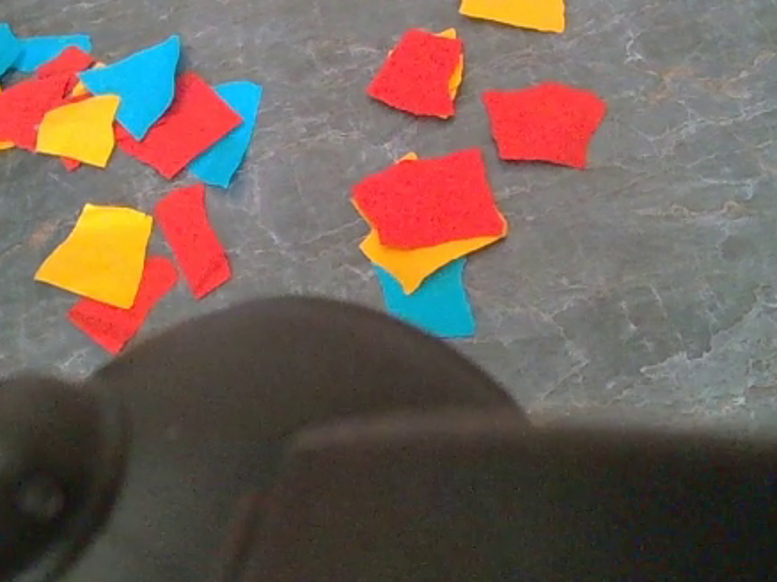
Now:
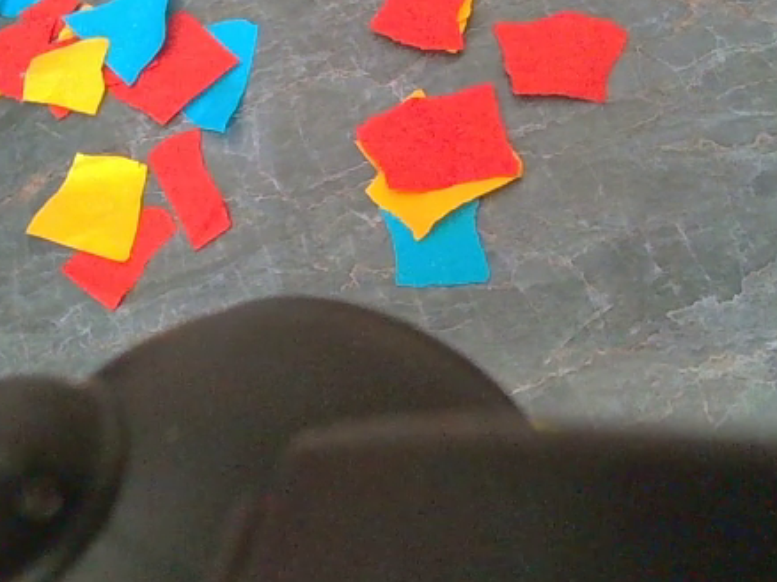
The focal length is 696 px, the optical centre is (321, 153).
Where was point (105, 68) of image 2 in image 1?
[116, 123]
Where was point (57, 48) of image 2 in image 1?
[70, 103]
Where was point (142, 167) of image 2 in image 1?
[148, 218]
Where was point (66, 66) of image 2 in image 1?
[78, 120]
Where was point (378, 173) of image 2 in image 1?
[372, 229]
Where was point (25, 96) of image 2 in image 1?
[38, 148]
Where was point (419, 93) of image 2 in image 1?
[412, 155]
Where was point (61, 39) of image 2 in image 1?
[74, 95]
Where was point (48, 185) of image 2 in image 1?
[57, 233]
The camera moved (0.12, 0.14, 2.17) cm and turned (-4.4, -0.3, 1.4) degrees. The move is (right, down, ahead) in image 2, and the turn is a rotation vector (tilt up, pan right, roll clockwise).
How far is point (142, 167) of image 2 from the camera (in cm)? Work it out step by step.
Same point in image 1: (148, 218)
Lens distortion: small
With the camera's turn undone = (148, 218) rotated by (4.4, 0.3, -1.4) degrees = (154, 168)
Parallax in x = 154 - 142 = 12 px
Pixels from centre = 154 - 321 = -167 px
Depth = (focal length * move right - pixels from centre * move ahead) / parallax = (696 * 0.12 - (-167) * 2.17) / 12 = (83.52 - (-362.39)) / 12 = 445.91 / 12 = 37.2 cm
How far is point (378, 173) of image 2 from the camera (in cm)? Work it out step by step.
Same point in image 1: (372, 229)
Lens distortion: small
With the camera's turn undone = (372, 229) rotated by (4.4, 0.3, -1.4) degrees = (377, 174)
Parallax in x = 377 - 378 = -1 px, too small to triangulate
Depth by eye: about 33.3 cm
